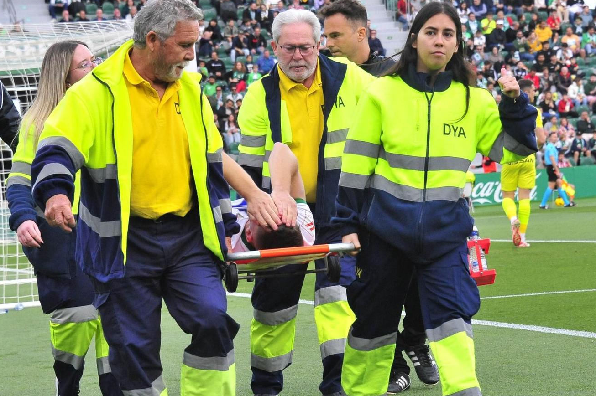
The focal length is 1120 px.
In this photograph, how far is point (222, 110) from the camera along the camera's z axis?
2778 cm

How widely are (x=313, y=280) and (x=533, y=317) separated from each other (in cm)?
452

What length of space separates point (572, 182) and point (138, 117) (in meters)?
25.0

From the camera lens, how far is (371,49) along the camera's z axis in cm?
687

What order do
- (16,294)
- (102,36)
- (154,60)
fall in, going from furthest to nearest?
(102,36)
(16,294)
(154,60)

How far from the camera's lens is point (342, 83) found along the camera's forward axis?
19.3 ft

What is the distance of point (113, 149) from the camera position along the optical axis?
4501 millimetres

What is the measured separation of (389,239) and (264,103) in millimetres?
1459

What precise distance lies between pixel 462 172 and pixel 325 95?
4.26 feet

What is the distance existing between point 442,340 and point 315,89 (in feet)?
5.84

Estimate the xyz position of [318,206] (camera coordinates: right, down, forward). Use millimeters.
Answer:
(108, 43, 5823)

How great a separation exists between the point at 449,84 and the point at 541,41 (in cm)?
3016

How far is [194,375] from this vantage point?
4.61 metres

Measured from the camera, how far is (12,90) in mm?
12380

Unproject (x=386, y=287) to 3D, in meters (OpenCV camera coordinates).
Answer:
(0.38, 0.39, 4.85)

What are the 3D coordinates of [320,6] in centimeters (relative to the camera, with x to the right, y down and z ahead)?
(68, -587, 3422)

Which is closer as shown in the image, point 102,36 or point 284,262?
point 284,262

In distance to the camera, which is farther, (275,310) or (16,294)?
(16,294)

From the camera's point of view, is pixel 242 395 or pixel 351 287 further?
pixel 242 395

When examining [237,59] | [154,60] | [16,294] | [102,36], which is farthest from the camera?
[237,59]

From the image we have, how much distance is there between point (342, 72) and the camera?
19.5 feet

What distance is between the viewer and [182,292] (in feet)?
15.1

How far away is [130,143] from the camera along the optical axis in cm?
448
